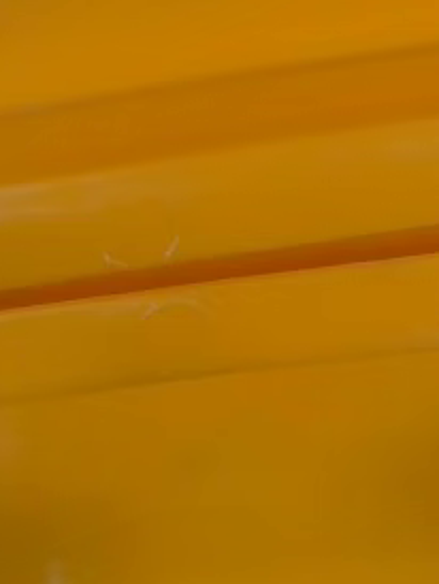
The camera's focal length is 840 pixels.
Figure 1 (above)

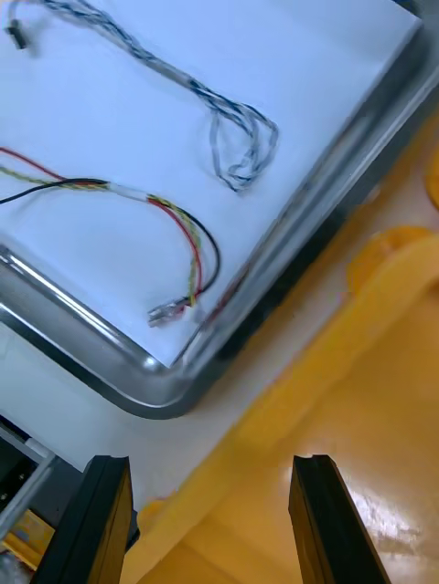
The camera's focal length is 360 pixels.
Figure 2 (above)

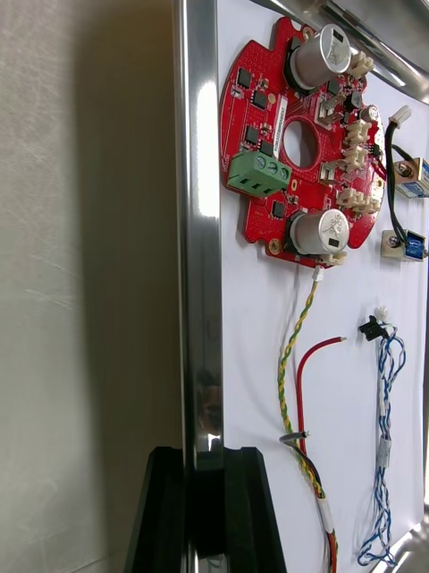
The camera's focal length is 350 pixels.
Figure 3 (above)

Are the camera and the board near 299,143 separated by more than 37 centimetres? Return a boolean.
False
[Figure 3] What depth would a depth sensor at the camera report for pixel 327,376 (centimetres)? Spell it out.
Twenty-one centimetres
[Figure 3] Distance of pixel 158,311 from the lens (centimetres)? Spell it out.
Thirteen centimetres
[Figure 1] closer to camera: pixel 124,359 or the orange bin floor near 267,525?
Pixel 124,359
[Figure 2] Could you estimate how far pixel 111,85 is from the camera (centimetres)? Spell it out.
Eighteen centimetres
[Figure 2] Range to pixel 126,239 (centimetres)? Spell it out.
Twenty-one centimetres
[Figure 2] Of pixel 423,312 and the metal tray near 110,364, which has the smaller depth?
Pixel 423,312
